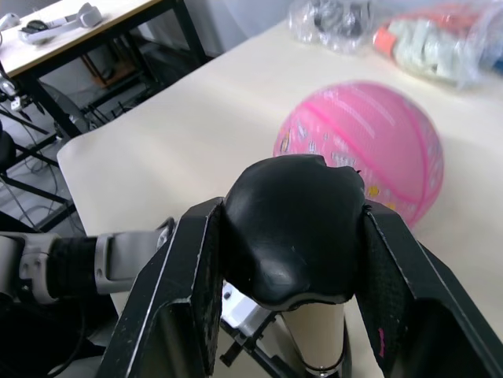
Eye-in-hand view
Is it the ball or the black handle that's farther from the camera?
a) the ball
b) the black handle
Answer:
a)
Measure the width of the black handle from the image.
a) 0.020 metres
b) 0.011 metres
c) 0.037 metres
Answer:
c)
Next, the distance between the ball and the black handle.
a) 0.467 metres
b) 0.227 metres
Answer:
b)
